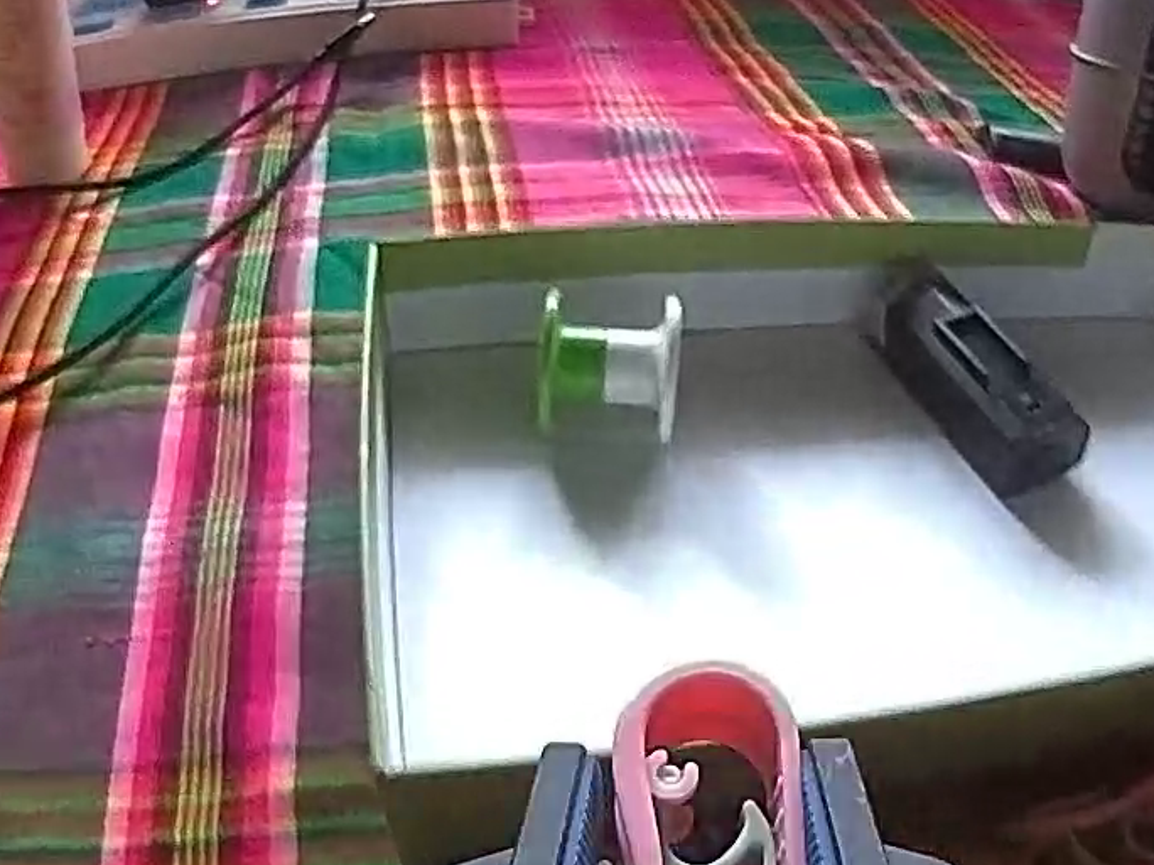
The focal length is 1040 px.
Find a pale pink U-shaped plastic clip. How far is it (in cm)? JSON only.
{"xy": [707, 705], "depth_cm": 12.0}
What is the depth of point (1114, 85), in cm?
32.4
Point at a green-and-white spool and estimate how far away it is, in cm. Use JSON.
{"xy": [586, 363], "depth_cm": 23.0}
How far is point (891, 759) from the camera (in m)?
0.169
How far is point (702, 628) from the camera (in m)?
0.210
